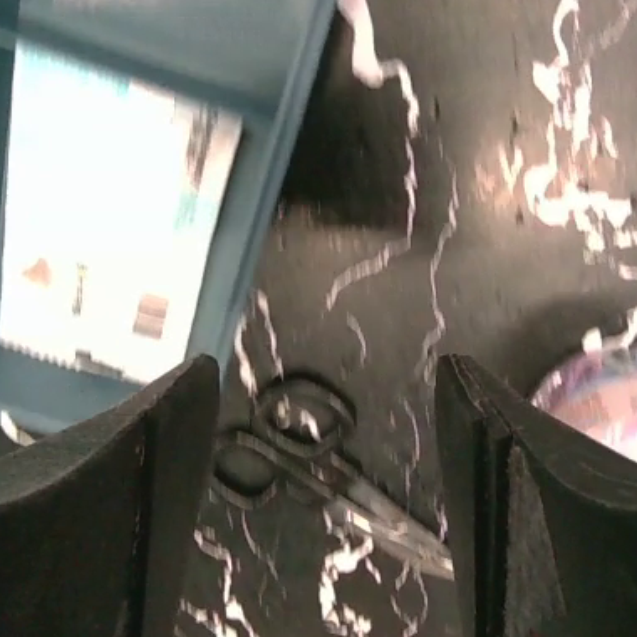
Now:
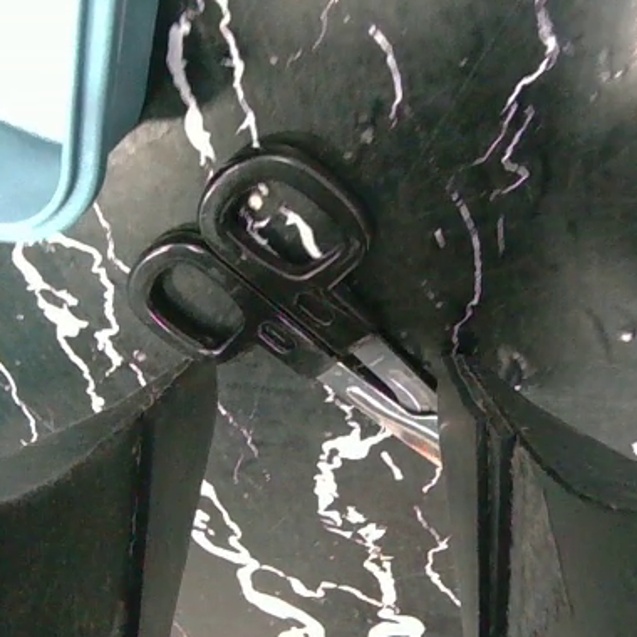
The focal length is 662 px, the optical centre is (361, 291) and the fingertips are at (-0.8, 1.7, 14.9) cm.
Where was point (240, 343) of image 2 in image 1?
[271, 497]
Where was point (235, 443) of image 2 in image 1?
[261, 571]
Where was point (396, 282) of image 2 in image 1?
[369, 450]
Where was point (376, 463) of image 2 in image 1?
[363, 573]
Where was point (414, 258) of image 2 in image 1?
[379, 435]
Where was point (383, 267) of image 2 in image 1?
[360, 442]
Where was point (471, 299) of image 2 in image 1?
[415, 455]
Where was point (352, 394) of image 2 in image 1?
[346, 521]
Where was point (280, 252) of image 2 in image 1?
[296, 440]
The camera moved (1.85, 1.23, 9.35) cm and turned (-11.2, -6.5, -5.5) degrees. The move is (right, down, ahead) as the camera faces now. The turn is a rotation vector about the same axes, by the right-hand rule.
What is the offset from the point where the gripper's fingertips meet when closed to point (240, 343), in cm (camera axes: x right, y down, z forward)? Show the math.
Match in image 1: (271, 497)
Lens distortion: small
With the camera's turn undone = (271, 497) rotated by (11.2, 6.5, 5.5) degrees = (336, 355)
Parallax in x = 336 - 240 = 96 px
Pixels from centre = 336 - 361 = -25 px
Depth = (focal length * move right - pixels from centre * move ahead) / parallax = (662 * 1.85 - (-25) * 9.35) / 96 = (1224.7 - (-233.75)) / 96 = 1458.45 / 96 = 15.2 cm
Right of the camera = (x - centre x) * depth / focal length = (240 - 361) * 15.2 / 662 = -2.8 cm
Down from the camera = (y - centre y) * depth / focal length = (343 - 291) * 15.2 / 662 = 1.2 cm
From the fingertips = (right, down, depth) - fingertips = (-2.8, 1.2, 15.2) - (-0.8, 1.7, 14.9) = (-2.0, -0.5, 0.3) cm
Between the fingers? maybe
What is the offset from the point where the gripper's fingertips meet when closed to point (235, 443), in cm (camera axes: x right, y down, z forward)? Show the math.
Match in image 1: (261, 571)
Lens distortion: small
With the camera's turn undone = (261, 571) rotated by (11.2, 6.5, 5.5) degrees = (322, 420)
Parallax in x = 322 - 235 = 87 px
Pixels from centre = 322 - 361 = -39 px
Depth = (focal length * move right - pixels from centre * move ahead) / parallax = (662 * 1.85 - (-39) * 9.35) / 87 = (1224.7 - (-364.65)) / 87 = 1589.35 / 87 = 18.3 cm
Right of the camera = (x - centre x) * depth / focal length = (235 - 361) * 18.3 / 662 = -3.5 cm
Down from the camera = (y - centre y) * depth / focal length = (443 - 291) * 18.3 / 662 = 4.2 cm
From the fingertips = (right, down, depth) - fingertips = (-3.5, 4.2, 18.3) - (-0.8, 1.7, 14.9) = (-2.7, 2.5, 3.4) cm
Between the fingers? no
